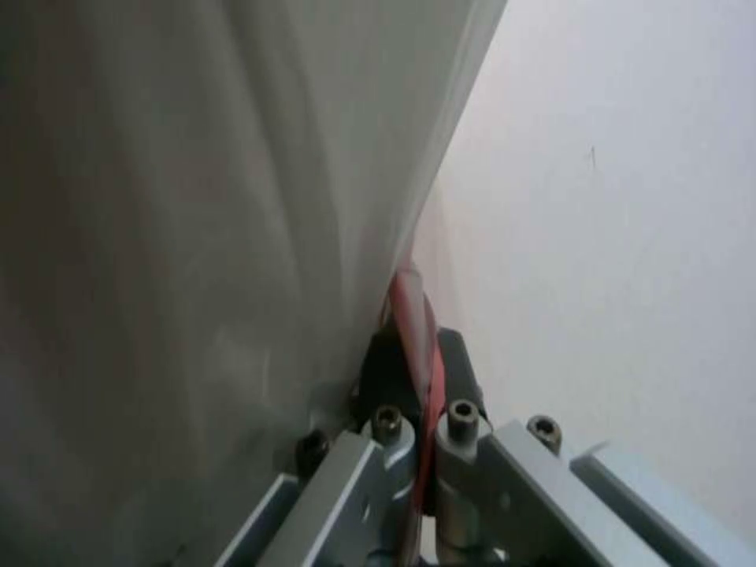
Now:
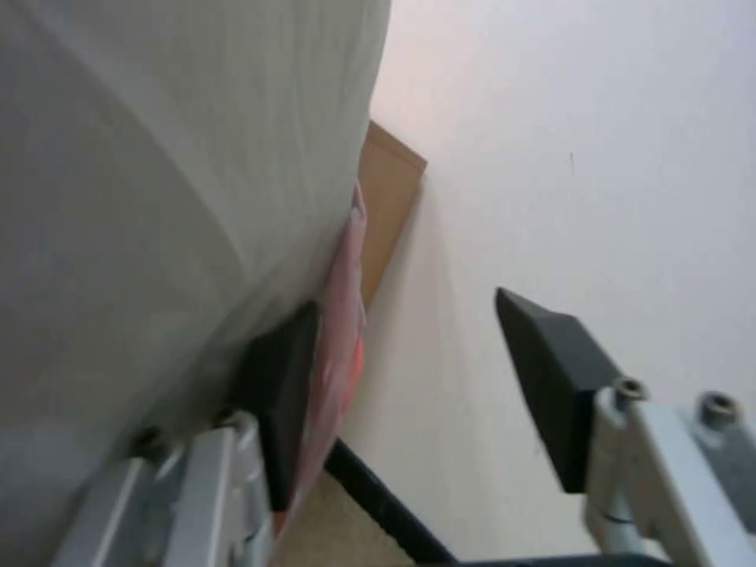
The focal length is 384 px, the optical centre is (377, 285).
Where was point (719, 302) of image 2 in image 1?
[744, 311]
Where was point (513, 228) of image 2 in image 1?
[519, 222]
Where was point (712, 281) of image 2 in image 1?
[737, 288]
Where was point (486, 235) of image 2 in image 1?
[489, 228]
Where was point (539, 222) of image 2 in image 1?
[548, 216]
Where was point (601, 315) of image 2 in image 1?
[613, 321]
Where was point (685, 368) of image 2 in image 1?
[704, 382]
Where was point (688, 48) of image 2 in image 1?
[721, 27]
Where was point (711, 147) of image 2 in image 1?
[742, 139]
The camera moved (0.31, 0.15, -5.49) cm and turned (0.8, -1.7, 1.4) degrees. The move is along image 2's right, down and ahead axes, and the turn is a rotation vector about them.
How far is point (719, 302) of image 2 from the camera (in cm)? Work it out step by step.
In image 1: (744, 311)
Lens distortion: small
Corrected for the turn = (744, 311) rotated by (-0.8, 1.7, -1.4) degrees = (767, 308)
Shift in x = 767 − 719 = 48 px
Pixels from centre = 767 − 377 = 390 px
Depth = (focal length × move right − pixels from centre × move ahead) ÷ shift = (384 × 0.31 − 390 × (-5.49)) ÷ 48 = (119.04 − (-2141.1)) ÷ 48 = 2260.14 ÷ 48 = 47.1 cm
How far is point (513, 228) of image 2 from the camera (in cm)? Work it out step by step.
In image 1: (519, 222)
Lens distortion: small, but non-square pixels can throw off triangulation
Depth by eye ≈ 55.2 cm
